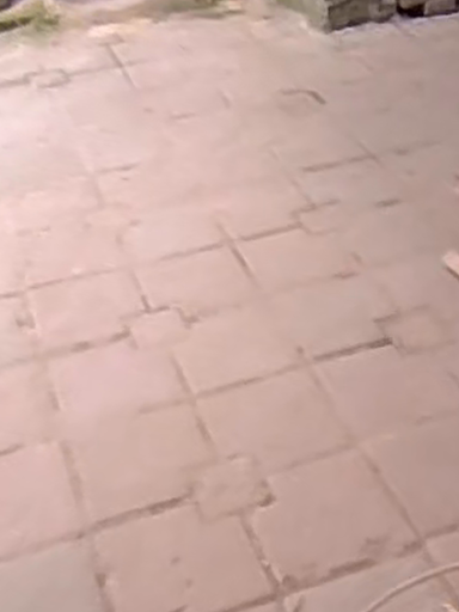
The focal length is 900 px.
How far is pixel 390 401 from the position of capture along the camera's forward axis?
54.47 inches

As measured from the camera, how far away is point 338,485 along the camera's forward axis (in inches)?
49.58

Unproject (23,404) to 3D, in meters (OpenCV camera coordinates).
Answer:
(-0.329, 0.159, 1.466)

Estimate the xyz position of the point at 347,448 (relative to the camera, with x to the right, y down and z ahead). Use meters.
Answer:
(0.175, 0.212, 1.319)

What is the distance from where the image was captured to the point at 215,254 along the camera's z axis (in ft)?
5.884

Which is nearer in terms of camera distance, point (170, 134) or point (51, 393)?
point (51, 393)

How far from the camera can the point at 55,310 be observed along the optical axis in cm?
168.2

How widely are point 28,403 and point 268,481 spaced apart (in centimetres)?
43.1

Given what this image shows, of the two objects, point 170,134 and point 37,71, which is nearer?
point 170,134

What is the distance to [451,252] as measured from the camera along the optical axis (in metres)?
1.684

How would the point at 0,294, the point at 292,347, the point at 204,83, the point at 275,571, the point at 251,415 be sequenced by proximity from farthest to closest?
the point at 204,83 > the point at 0,294 > the point at 292,347 > the point at 251,415 > the point at 275,571

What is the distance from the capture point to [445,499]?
1223 mm

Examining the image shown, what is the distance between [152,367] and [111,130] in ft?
3.058

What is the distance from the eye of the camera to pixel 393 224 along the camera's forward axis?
1811 millimetres

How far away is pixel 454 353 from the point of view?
4.933 feet

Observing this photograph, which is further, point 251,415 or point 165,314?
point 165,314

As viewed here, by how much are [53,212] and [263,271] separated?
0.527 meters

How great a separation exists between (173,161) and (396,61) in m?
0.756

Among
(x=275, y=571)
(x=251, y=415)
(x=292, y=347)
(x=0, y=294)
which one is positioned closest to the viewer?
(x=275, y=571)

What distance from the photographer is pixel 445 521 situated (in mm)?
1195

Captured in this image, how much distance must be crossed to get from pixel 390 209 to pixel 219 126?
59.1 cm

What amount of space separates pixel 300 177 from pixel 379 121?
324 mm

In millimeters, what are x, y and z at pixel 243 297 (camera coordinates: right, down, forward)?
(26, -16, 1648)
